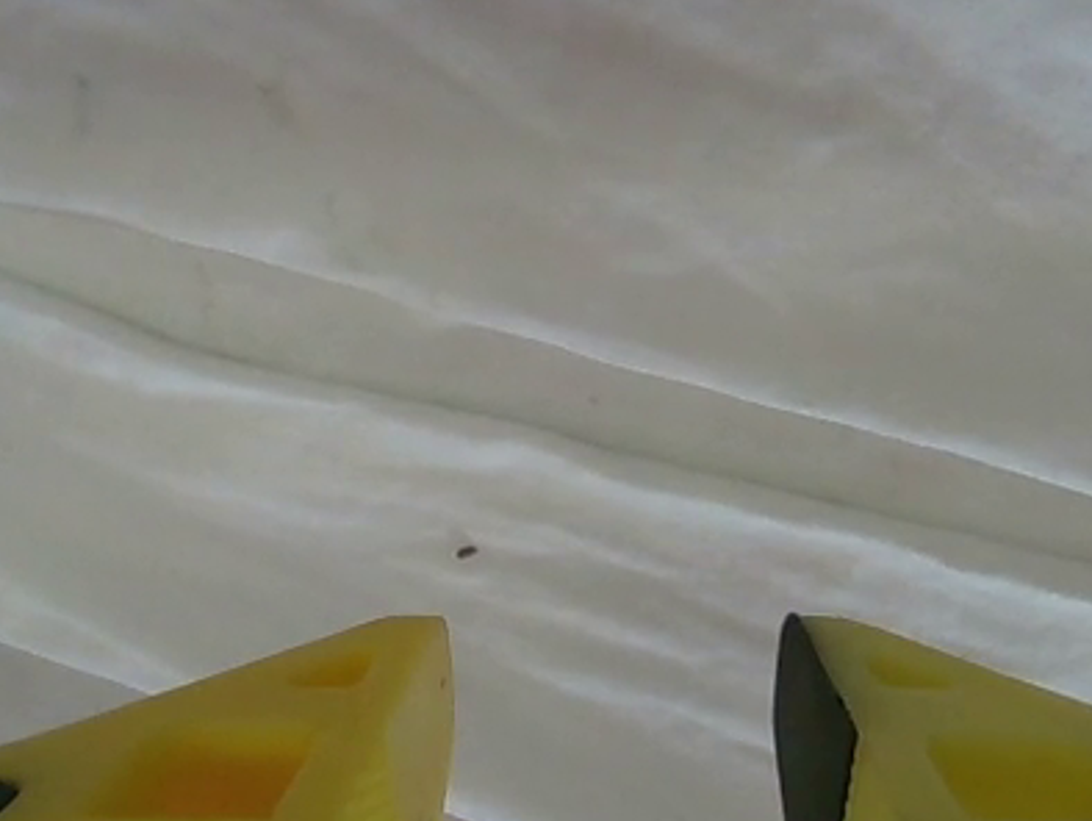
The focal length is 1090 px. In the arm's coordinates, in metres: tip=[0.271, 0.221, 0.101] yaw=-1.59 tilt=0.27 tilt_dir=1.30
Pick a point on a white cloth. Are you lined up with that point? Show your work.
White cloth: pixel (730, 120)
Spot straight below the gripper: (763, 290)
Offset right in the image ≈ -0.007 m
Offset up in the image ≈ 0.027 m
Image right, in the arm's axes = (cos(yaw), sin(yaw)) = (cos(-1.59), sin(-1.59)) = (-0.019, -1.000)
Image up, in the arm's axes = (-sin(yaw), cos(yaw)) = (1.000, -0.019)
Move = offset right · image right + offset up · image up = -0.007 · (-0.019, -1.000) + 0.027 · (1.000, -0.019) = (0.027, 0.006) m
Target = tip + move = (0.271, 0.221) + (0.027, 0.006) = (0.298, 0.227) m
Length of the move = √(0.027² + 0.006²) = 0.028 m
Lined up (within 0.02 m)? 0.028 ≥ 0.02, so no
